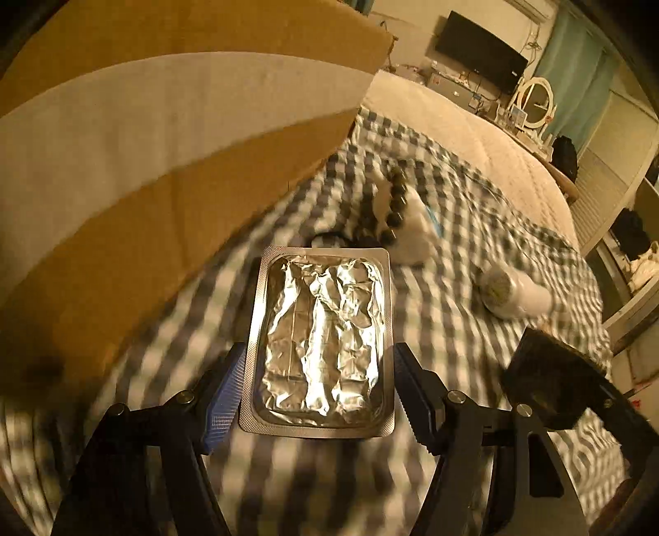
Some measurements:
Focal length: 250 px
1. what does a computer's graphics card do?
it handles the work of drawing images and video for the screen.
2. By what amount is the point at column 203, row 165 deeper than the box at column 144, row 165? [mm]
The difference in camera distance, the point at column 203, row 165 minus the box at column 144, row 165, is 20 mm.
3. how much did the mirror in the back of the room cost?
can't tell from a photo
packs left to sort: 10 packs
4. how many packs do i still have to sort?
you still have 10 packs left to sort.
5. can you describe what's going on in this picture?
a black gripper is around a shiny silver foil pack, over a black and white checked cloth. a white bottle and a string of dark beads are lying nearby, with a big brown cardboard surface on the left. further back there's a room with a tv, an oval mirror and a teal curtain.
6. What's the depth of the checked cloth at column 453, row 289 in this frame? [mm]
In camera coordinates, the checked cloth at column 453, row 289 has a depth of 179 mm.
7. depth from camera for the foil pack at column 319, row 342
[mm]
Seen from the camera, the foil pack at column 319, row 342 lies at a depth of 108 mm.
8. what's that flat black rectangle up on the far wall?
a tv
